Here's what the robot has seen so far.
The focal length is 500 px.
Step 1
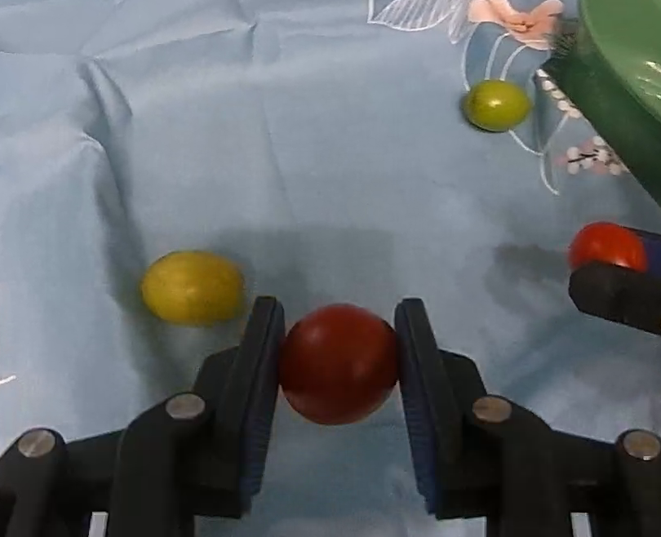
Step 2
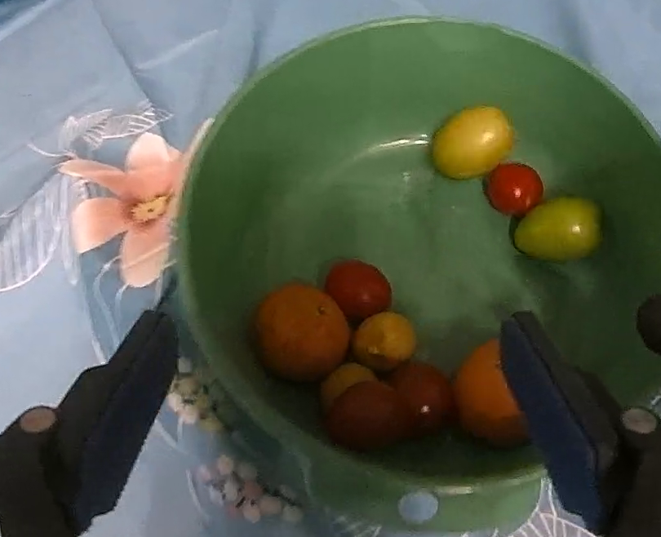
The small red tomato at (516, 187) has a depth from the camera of 23.5 cm.
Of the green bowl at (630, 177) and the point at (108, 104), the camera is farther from the point at (108, 104).
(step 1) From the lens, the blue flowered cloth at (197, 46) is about 28.1 cm away.
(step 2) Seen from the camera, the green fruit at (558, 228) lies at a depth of 21.7 cm.
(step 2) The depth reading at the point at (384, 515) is 13.8 cm.
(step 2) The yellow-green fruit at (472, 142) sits 23.5 cm from the camera.
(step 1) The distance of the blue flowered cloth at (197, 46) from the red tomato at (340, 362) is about 24.8 cm.
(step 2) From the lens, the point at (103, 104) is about 29.8 cm away.
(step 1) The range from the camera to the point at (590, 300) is 14.6 cm.
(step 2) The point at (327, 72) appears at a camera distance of 21.6 cm.
